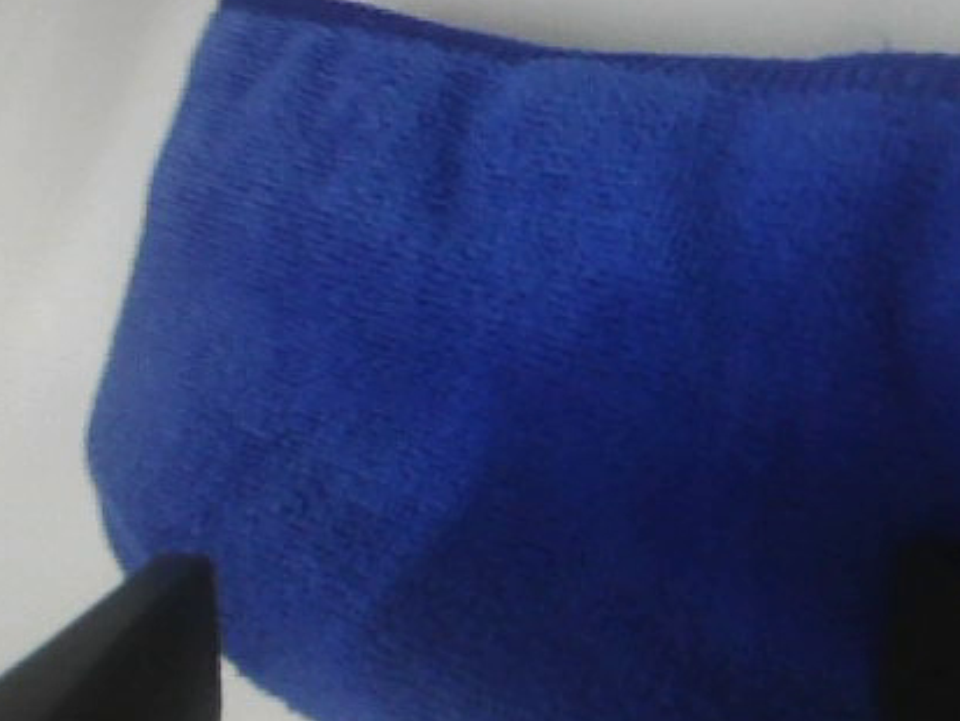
Horizontally, the towel at [684, 419] is offset from the gripper to the right.
The towel at [684, 419] is at a depth of thirteen centimetres.
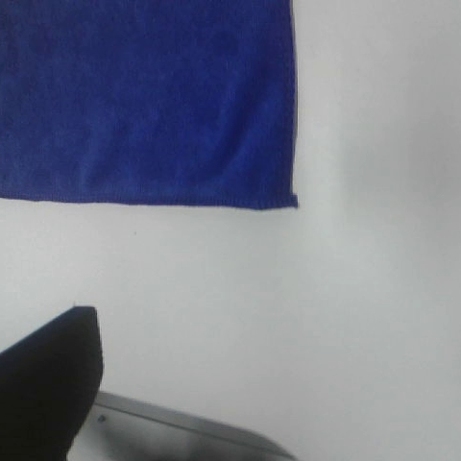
Horizontally, the towel at [130, 96] is offset from the gripper to the left.
The towel at [130, 96] is at a depth of twenty-three centimetres.
